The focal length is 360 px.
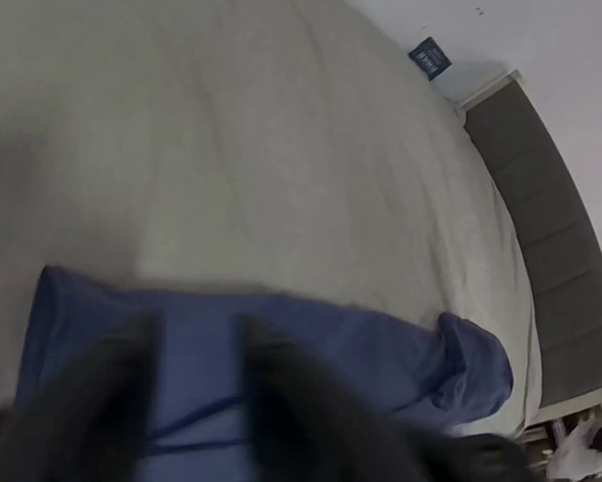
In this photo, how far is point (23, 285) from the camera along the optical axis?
14.5cm

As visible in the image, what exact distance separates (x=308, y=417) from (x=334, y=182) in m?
0.347

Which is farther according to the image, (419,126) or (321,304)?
(419,126)

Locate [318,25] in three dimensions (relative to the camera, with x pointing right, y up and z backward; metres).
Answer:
(0.049, 0.385, -0.582)

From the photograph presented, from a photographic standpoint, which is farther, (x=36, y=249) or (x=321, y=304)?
(x=321, y=304)

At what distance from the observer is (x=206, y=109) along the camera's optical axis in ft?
0.926

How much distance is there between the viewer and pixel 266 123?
0.341 meters

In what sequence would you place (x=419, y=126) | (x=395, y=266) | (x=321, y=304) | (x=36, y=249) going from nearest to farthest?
(x=36, y=249), (x=321, y=304), (x=395, y=266), (x=419, y=126)

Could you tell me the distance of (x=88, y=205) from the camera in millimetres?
184

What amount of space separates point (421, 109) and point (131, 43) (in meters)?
0.824

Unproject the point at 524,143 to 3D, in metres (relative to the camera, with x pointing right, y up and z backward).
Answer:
(0.822, 0.287, -1.142)

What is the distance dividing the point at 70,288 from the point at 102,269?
1.17 inches

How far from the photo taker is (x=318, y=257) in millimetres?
340

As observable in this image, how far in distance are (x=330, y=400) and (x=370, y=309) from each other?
30.5 centimetres

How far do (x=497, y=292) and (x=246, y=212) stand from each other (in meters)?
0.780

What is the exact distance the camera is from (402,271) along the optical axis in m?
0.471

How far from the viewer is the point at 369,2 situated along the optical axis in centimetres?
101.4

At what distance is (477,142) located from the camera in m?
1.279

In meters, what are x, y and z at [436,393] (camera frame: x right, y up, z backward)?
(0.177, -0.196, -0.428)

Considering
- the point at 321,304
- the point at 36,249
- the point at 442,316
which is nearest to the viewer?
the point at 36,249

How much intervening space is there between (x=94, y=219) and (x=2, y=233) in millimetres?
55

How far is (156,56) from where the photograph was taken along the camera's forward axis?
25.6cm

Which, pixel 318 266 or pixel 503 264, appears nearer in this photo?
pixel 318 266
